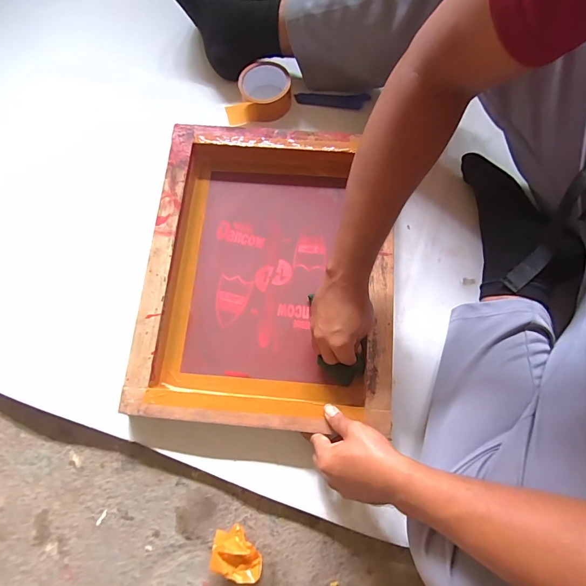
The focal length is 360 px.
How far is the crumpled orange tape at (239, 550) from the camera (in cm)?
47.9
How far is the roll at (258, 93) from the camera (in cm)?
63.3
